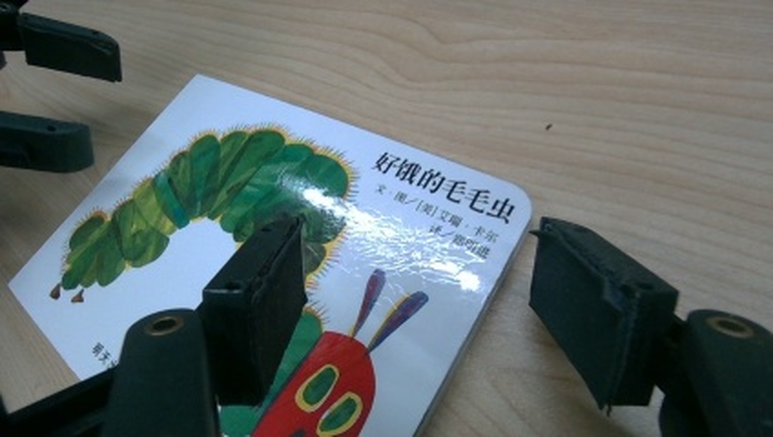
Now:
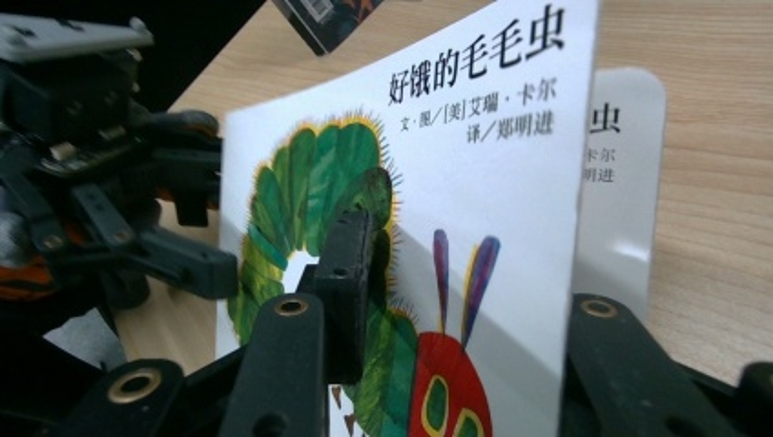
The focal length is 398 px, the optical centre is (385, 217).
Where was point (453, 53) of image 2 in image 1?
moved
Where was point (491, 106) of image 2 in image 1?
moved
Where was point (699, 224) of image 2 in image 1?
[596, 134]
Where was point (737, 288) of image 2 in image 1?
[631, 191]
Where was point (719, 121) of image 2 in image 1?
[610, 38]
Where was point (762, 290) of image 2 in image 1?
[652, 191]
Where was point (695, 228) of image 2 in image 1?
[593, 138]
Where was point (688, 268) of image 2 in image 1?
[587, 176]
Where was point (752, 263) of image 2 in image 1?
[642, 166]
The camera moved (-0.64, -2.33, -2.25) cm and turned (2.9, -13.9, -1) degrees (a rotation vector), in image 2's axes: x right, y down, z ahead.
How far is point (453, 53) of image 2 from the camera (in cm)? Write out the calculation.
Match in image 1: it moved, so can't triangulate
Estimated depth ≈ 7.9 cm
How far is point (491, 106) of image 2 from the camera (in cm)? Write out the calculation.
Match in image 1: it moved, so can't triangulate
Estimated depth ≈ 7.0 cm
